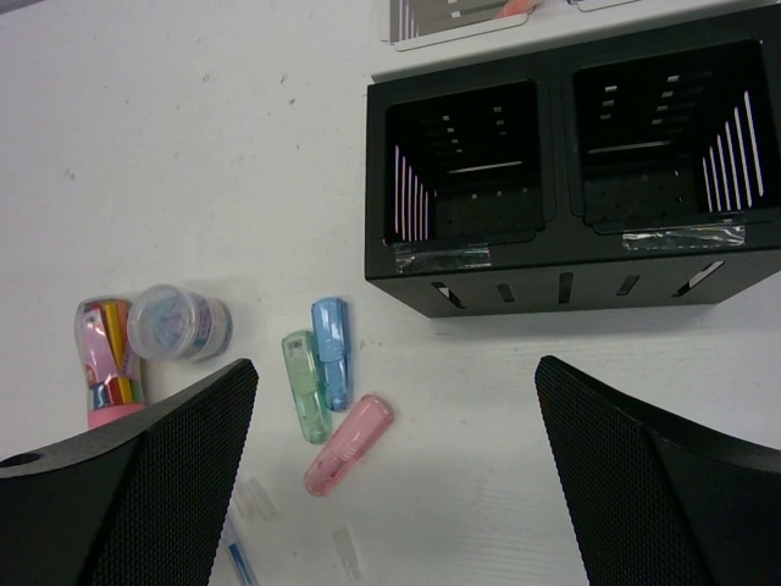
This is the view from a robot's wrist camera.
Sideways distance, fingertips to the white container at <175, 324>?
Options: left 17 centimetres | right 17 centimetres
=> left 17 centimetres
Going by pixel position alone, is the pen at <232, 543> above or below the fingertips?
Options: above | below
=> below
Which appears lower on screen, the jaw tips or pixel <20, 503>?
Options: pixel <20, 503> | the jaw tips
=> pixel <20, 503>
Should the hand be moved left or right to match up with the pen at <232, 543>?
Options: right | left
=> left
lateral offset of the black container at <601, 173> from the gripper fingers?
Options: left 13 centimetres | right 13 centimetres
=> right 13 centimetres
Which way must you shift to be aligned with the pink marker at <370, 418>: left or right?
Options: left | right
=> left
